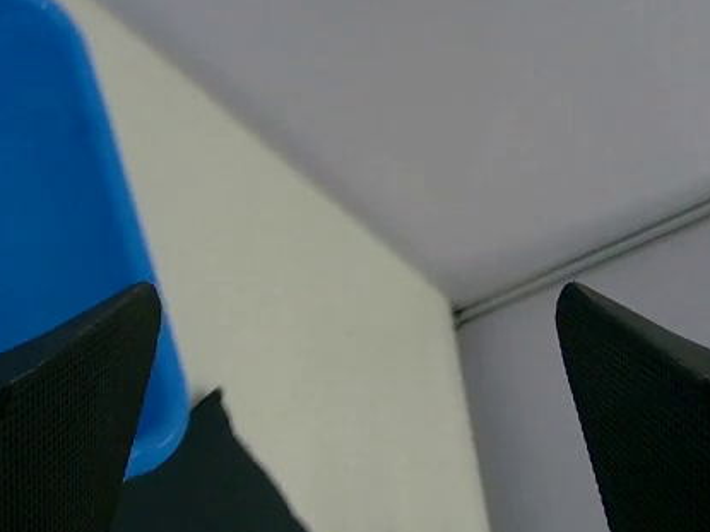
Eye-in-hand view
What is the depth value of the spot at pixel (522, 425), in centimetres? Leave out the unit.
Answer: 106.7
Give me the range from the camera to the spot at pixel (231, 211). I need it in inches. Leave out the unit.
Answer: 28.3
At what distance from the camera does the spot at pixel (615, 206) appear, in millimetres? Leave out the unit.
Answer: 1012
